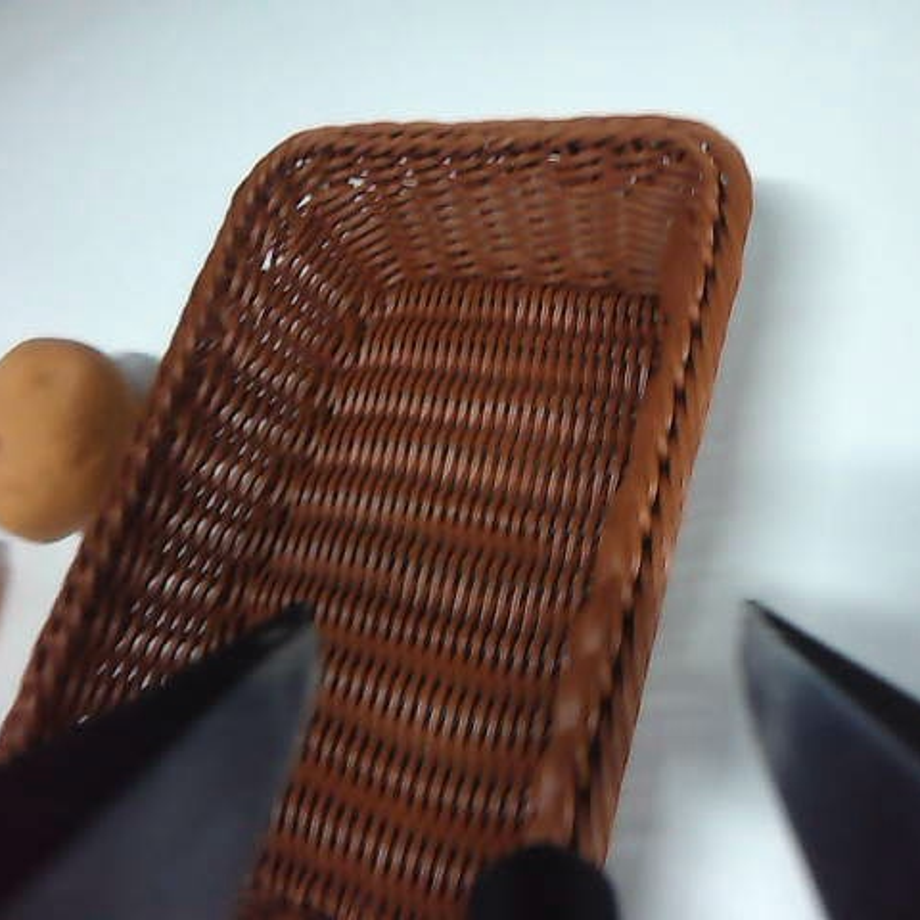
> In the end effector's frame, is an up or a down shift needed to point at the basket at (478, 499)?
down
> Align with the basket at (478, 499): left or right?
left
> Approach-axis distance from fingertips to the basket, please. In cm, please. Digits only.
18.5
